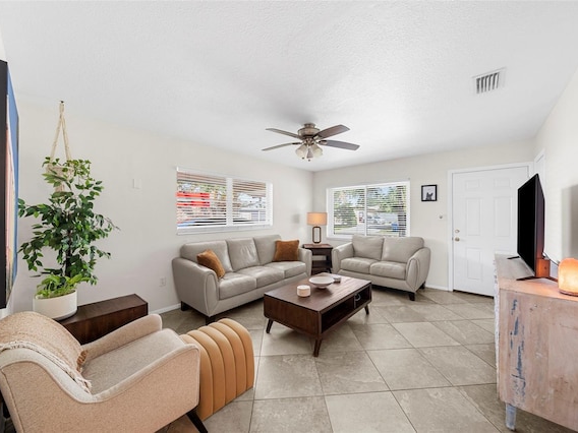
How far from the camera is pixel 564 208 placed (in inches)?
77.1

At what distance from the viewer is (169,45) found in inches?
59.8

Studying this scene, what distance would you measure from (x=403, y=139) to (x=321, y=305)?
2.52m

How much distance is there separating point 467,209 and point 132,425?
4.52 meters

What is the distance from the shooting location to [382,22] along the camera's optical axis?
129 centimetres

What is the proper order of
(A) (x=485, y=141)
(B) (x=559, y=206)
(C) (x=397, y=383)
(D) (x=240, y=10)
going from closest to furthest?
1. (D) (x=240, y=10)
2. (C) (x=397, y=383)
3. (B) (x=559, y=206)
4. (A) (x=485, y=141)

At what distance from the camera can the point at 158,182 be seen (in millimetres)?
3170

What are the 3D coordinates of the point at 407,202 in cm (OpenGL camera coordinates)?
(221, 26, -430)

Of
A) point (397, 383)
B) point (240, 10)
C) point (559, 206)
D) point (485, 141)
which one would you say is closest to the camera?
point (240, 10)

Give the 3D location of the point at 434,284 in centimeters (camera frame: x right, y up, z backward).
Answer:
(251, -116, -398)

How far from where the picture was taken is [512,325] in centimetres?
132

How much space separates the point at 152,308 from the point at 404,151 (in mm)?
4365

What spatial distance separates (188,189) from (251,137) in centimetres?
122

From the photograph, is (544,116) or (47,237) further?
(544,116)

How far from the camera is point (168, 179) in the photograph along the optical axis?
129 inches

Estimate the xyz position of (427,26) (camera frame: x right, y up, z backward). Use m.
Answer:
(0.79, 1.08, -1.31)

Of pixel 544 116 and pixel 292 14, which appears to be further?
pixel 544 116

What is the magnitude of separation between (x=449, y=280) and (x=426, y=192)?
1.51m

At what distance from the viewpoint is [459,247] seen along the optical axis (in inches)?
148

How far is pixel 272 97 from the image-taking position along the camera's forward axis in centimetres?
210

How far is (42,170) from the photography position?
2.35m

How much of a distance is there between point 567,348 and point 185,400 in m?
2.04
